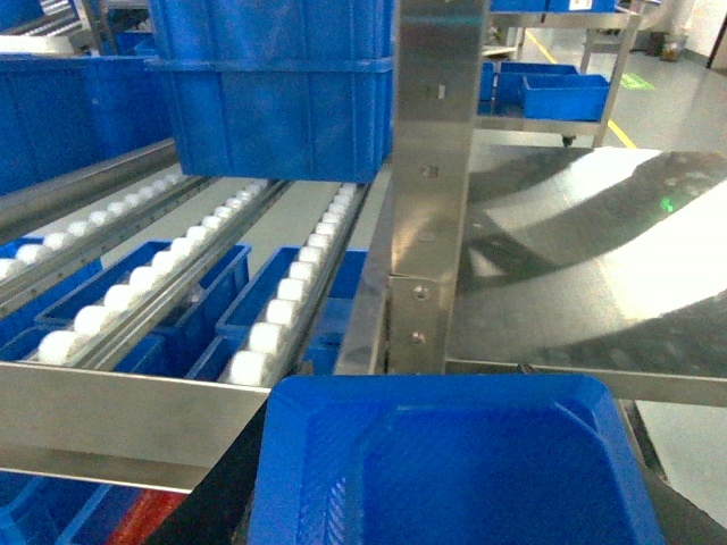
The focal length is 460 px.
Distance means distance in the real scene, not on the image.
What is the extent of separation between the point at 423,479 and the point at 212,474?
3.4 centimetres

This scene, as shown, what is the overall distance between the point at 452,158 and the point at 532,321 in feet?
0.824

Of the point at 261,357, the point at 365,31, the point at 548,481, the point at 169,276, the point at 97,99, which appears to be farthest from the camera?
the point at 97,99

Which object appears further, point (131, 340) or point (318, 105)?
point (318, 105)

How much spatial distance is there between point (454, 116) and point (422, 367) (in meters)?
0.216

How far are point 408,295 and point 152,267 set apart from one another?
252 millimetres

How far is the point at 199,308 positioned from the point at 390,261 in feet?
2.682

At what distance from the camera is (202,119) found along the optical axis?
0.671m

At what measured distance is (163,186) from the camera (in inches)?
26.93

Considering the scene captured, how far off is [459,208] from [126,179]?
615mm

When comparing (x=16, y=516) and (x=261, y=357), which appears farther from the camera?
(x=16, y=516)

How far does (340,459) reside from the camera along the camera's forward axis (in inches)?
2.49

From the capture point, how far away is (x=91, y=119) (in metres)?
0.737

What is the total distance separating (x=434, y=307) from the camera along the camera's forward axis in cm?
36.8

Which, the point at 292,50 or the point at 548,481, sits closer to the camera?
the point at 548,481

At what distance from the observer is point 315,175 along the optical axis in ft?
2.264

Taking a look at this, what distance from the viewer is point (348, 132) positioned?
650mm

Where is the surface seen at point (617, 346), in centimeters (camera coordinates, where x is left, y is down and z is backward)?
(-23.8, 6.2, -45.1)

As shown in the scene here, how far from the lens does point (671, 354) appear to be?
17.36 inches

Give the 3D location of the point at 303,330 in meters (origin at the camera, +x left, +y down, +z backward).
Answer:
(0.063, 0.042, -0.406)

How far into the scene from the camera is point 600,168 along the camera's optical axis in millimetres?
845

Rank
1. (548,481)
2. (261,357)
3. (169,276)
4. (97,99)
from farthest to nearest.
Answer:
(97,99), (169,276), (261,357), (548,481)

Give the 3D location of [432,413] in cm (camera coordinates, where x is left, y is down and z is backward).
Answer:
(-0.8, 1.8, -6.5)
